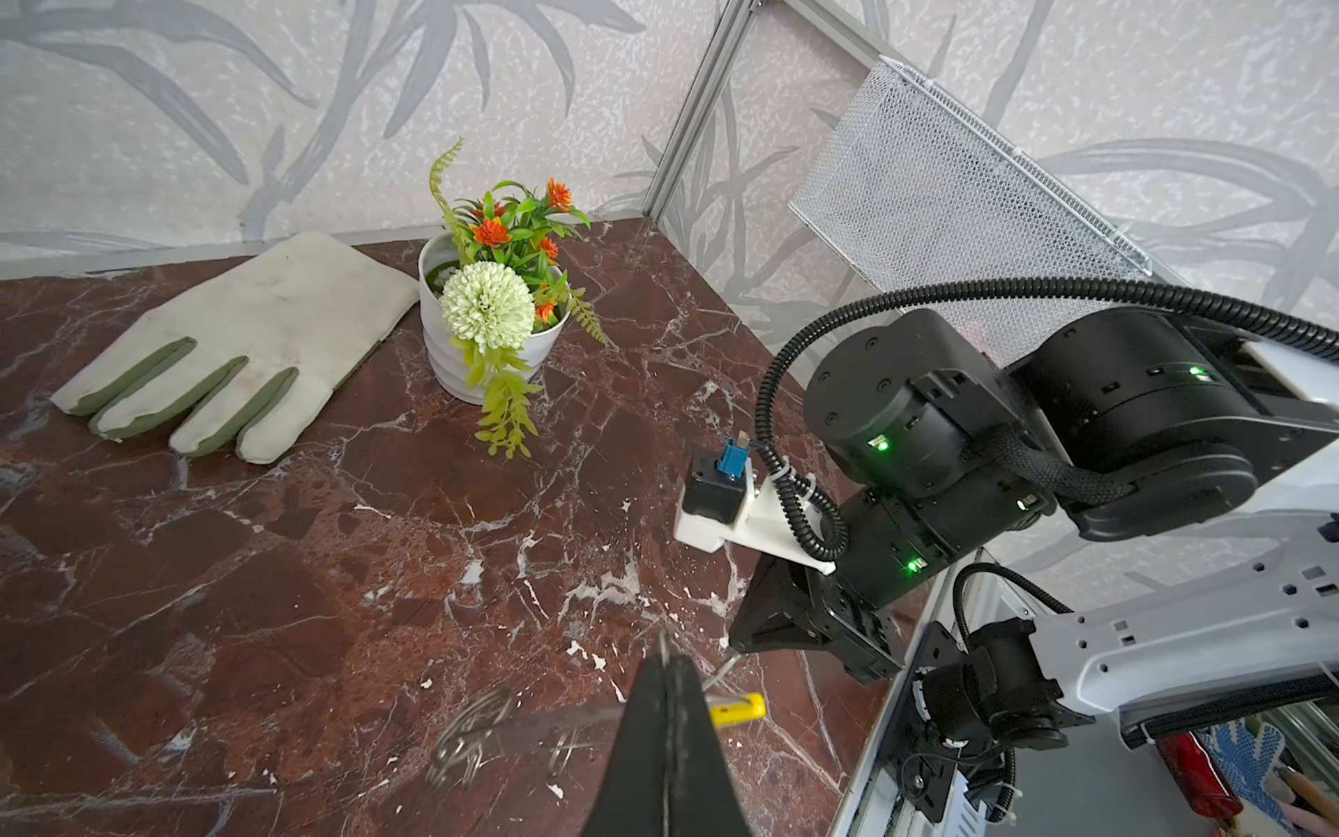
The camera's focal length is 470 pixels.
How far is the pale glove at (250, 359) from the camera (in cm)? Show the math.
True span ~ 15.2 cm
Edges: (188, 290), (308, 424)
Apparent span = sqrt((308 - 188)**2 + (424 - 290)**2) = 180 px
Depth = focal length * true span / apparent span = 470 * 15.2 / 180 = 39.7 cm
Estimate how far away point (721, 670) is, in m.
0.429
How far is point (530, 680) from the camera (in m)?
0.359
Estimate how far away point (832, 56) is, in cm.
65.3
